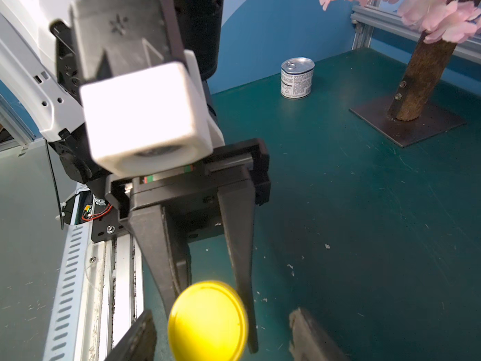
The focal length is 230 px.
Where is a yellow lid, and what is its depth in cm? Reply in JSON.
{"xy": [208, 321], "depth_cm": 9.4}
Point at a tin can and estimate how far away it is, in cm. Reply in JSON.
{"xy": [297, 72], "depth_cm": 53.9}
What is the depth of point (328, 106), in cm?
54.3
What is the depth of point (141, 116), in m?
0.060
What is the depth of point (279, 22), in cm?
60.6
